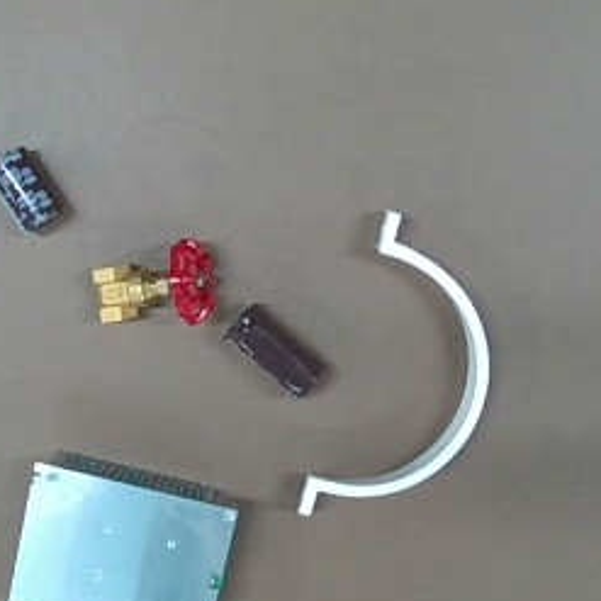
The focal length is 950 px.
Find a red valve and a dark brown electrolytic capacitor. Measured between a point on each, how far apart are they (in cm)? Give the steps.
Red valve: pixel (193, 281), depth: about 56.2 cm
Dark brown electrolytic capacitor: pixel (256, 334), depth: about 58.7 cm
Difference in the image plane: about 4.9 cm
Depth difference = 58.7 - 56.2 = 2.5 cm
Distance = sqrt(difference in the image plane^2 + depth difference^2) = sqrt(4.9^2 + 2.5^2) = 5.5 cm
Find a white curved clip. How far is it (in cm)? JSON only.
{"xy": [478, 358], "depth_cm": 58.3}
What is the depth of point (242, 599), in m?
0.639
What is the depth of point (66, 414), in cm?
62.1
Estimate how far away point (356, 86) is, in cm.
57.8
